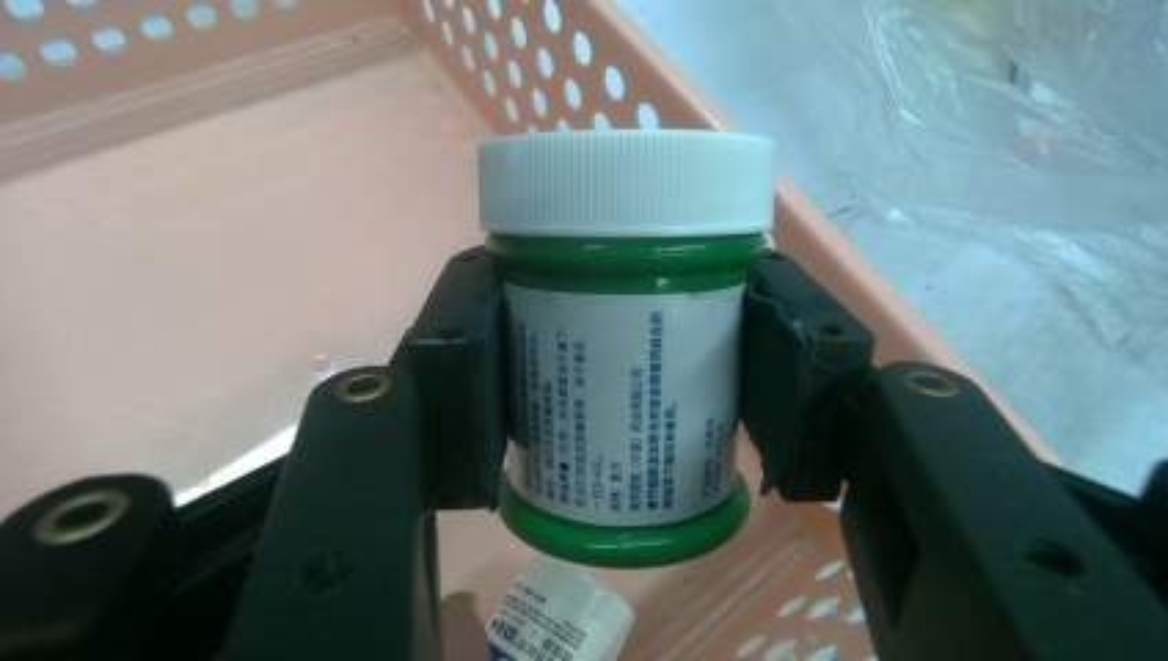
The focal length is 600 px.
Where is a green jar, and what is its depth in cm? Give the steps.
Pixel: (626, 213)
Opposite edges: (626, 133), (626, 565)
Span in the image = 565 − 133 = 432 px
Physical span ≈ 6.1 cm
Distance from the camera = focal length × physical span / span in the image = 600 × 6.1 / 432 = 8.5 cm
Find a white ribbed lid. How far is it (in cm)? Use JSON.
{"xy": [574, 183], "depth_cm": 8.2}
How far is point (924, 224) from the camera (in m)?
0.247
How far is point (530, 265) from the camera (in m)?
0.088
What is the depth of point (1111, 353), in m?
0.231
